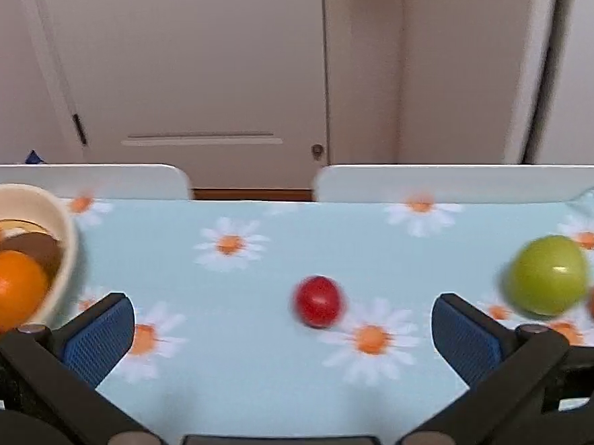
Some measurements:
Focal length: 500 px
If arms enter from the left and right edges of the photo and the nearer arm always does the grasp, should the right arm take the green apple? Yes.
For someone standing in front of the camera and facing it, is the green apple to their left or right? Left.
